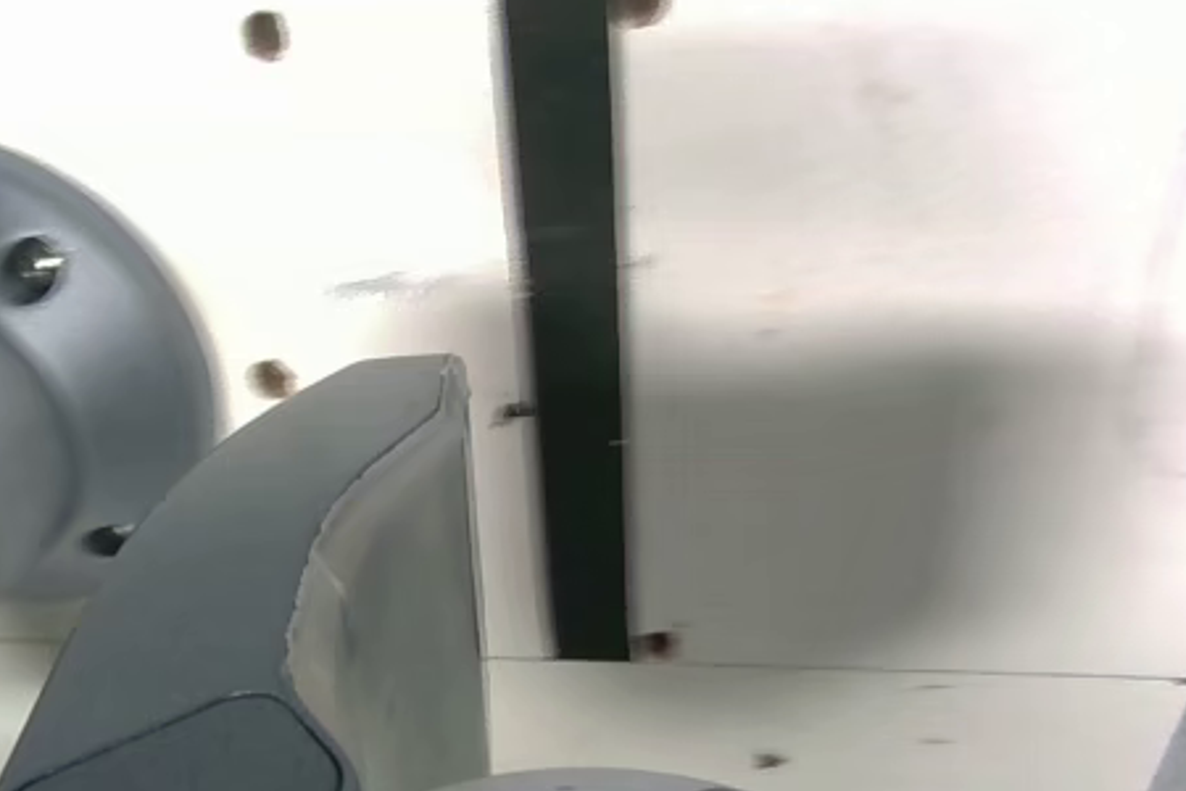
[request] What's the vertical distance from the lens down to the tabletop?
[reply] 7.2in
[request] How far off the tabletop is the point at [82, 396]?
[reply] 0.8in
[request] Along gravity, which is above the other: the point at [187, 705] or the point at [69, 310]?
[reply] the point at [187, 705]
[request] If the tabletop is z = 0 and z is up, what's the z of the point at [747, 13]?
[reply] 0.0in
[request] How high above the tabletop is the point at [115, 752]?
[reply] 5.4in
